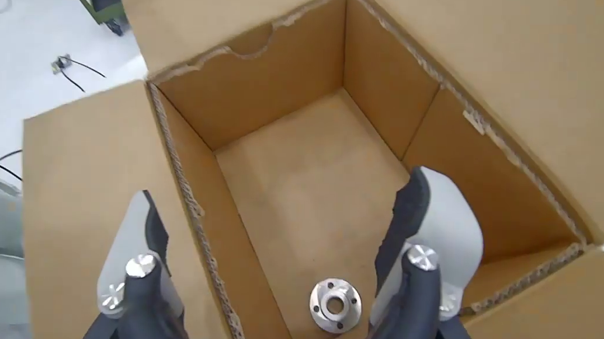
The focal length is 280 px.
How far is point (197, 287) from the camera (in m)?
0.189
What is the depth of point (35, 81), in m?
1.511
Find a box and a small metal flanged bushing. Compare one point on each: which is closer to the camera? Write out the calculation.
Box: pixel (479, 54), depth ≈ 20.0 cm
Small metal flanged bushing: pixel (333, 300), depth ≈ 31.2 cm
Depths: 20.0 < 31.2
Closer: box
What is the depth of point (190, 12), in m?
0.282
